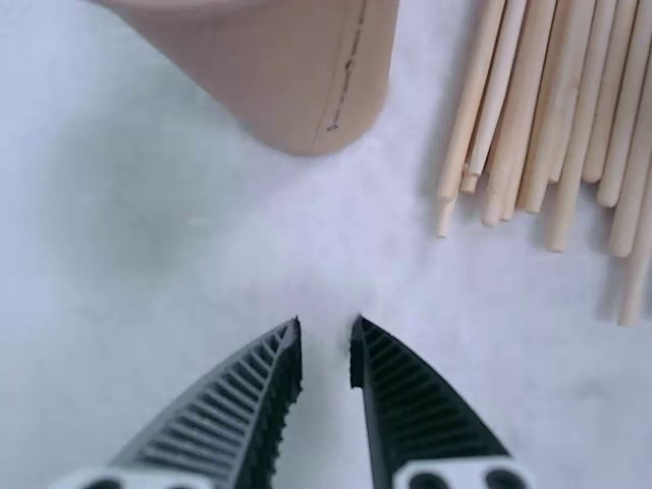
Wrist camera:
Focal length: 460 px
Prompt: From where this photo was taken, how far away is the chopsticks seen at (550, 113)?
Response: 13.7 centimetres

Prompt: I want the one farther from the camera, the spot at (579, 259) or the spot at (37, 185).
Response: the spot at (37, 185)

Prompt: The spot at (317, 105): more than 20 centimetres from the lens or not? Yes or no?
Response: no

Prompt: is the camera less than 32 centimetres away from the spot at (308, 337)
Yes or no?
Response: yes

